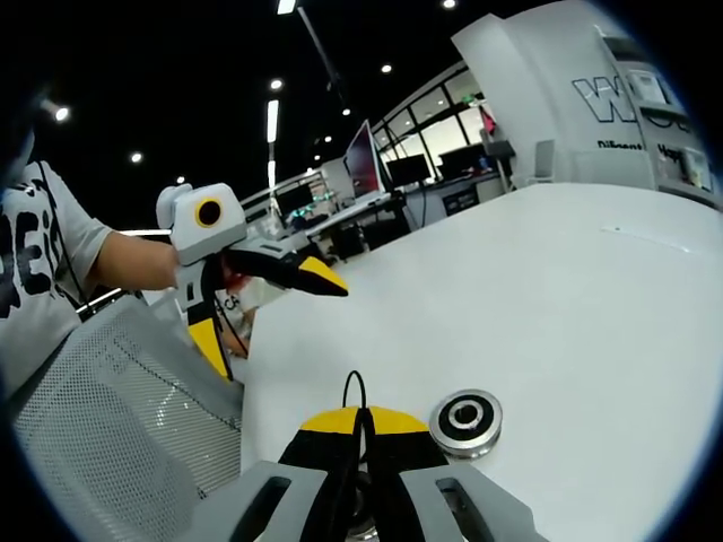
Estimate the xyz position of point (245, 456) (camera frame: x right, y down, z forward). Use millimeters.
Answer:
(-98, 140, 145)

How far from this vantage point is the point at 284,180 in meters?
4.506

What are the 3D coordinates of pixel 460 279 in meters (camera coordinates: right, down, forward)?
(0.125, -0.012, 0.290)

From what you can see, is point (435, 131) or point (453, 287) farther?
point (435, 131)

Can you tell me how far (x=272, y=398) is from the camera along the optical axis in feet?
0.687

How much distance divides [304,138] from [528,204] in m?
4.079

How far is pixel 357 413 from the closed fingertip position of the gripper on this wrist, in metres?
0.031

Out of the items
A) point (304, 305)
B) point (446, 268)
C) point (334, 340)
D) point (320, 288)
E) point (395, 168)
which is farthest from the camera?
point (395, 168)

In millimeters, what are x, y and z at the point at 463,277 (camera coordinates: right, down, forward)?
(130, -15, 291)

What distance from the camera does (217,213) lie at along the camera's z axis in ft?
0.611

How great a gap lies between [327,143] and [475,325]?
15.648ft

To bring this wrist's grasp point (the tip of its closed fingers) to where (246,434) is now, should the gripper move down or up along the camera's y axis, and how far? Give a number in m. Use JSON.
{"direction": "down", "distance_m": 0.071}

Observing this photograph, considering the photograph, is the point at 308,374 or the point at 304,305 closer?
the point at 308,374

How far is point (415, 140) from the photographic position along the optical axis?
3.514 meters

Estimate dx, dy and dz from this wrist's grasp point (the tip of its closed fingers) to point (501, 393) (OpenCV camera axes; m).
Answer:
(0.087, 0.008, 0.002)

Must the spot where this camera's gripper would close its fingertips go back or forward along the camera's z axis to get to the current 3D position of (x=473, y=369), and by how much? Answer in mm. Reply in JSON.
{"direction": "forward", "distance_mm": 32}

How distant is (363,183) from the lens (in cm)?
74.7

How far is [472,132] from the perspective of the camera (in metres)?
2.510

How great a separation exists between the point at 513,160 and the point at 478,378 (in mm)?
2446

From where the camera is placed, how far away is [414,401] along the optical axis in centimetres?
15.4

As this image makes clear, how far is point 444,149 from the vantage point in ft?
10.211

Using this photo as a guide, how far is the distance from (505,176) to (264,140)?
3.316 meters

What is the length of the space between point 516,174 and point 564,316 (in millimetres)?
2348

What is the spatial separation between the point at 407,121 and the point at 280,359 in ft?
14.523

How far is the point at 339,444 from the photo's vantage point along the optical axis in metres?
0.069

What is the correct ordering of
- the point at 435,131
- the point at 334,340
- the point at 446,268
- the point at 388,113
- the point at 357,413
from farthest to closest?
1. the point at 388,113
2. the point at 435,131
3. the point at 446,268
4. the point at 334,340
5. the point at 357,413

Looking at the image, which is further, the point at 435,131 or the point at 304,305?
the point at 435,131
